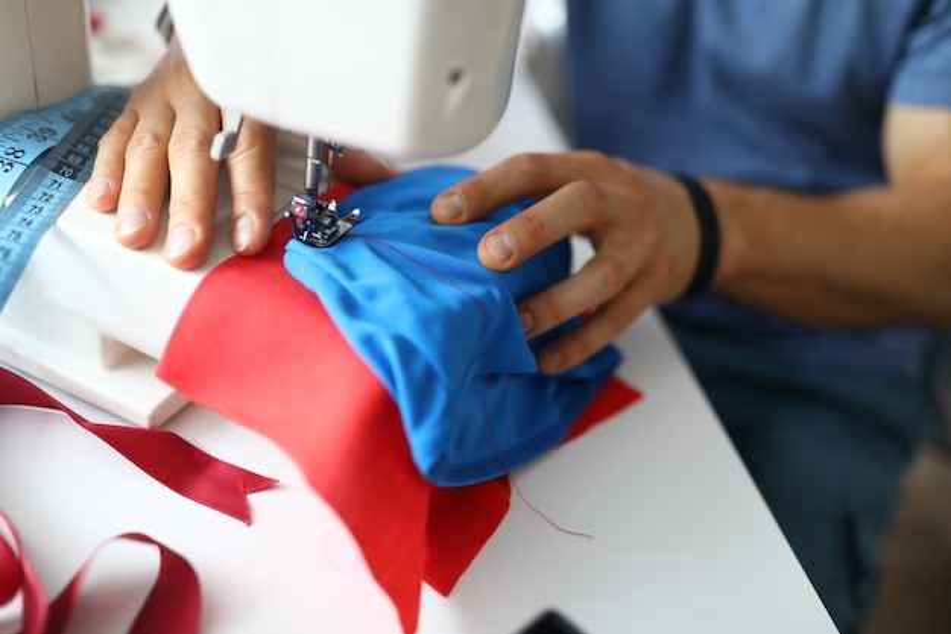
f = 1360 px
The estimated depth of the presser foot from the camera is 63.4 centimetres.
The width across the blue fabric seen at (448, 329) works out to 14.6 centimetres.
The true width of the presser foot is 2.1 centimetres.
The real-world width of the black wristband is close to 1.1 centimetres.
In real life, the presser foot is about 3.1 centimetres long.
The distance between the lens and the red fabric seen at (330, 423) is 57.5 centimetres.
Between the blue fabric seen at (448, 329) and the black wristband, the object deeper in the scene is the black wristband.
